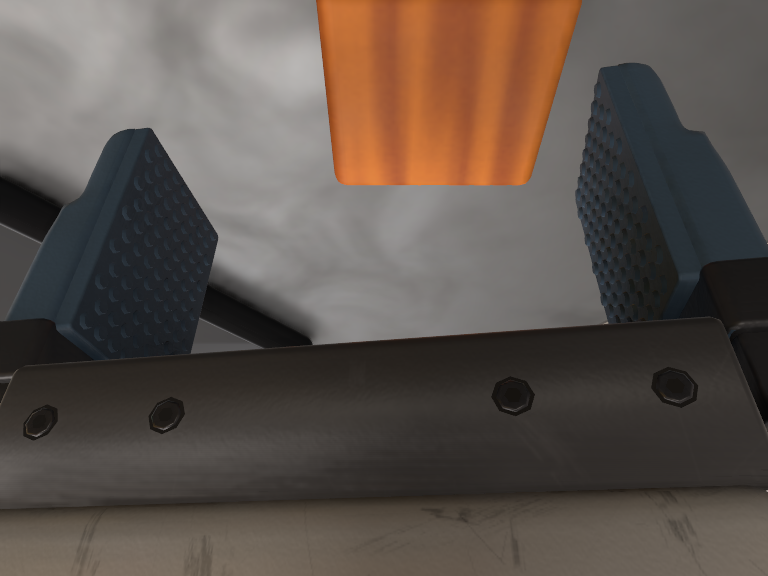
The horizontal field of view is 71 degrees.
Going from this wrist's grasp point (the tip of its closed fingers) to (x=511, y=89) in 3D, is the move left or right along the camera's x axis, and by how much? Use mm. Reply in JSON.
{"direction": "right", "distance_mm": 34}

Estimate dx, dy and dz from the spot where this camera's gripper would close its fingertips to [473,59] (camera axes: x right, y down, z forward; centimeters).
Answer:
(2.3, -2.6, 0.1)

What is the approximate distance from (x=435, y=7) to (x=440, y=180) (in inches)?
2.05

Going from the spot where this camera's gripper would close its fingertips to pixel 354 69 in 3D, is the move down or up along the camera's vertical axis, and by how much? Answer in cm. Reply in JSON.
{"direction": "up", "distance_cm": 2.4}

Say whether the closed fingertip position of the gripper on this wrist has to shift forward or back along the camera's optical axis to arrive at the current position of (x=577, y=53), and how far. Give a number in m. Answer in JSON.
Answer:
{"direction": "forward", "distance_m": 0.064}

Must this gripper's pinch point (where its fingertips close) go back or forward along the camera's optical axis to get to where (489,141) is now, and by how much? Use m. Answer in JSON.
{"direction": "forward", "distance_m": 0.021}

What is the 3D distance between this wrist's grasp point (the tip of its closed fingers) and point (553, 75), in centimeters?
4.9

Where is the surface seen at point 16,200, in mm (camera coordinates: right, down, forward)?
(-164, -39, 241)

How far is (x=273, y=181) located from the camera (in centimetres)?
24.4

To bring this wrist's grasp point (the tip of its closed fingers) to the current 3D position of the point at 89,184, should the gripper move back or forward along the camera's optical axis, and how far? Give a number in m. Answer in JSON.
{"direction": "back", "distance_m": 0.018}

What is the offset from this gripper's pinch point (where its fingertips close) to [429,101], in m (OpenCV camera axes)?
(0.013, -0.019, 0.011)

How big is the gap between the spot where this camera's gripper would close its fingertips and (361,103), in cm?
2.2

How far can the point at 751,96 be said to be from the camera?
8.12 inches

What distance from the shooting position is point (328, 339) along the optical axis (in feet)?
1.184

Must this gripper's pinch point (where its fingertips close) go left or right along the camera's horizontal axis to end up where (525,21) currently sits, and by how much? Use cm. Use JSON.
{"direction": "right", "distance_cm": 3.3}

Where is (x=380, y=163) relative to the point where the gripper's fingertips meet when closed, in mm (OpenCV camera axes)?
(1, -7, 28)

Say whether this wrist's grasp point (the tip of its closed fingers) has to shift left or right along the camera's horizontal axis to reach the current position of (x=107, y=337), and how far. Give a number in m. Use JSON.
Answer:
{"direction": "left", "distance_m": 0.049}

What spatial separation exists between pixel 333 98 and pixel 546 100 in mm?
55

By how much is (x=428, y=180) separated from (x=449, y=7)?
52mm

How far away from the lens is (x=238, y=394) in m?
0.069
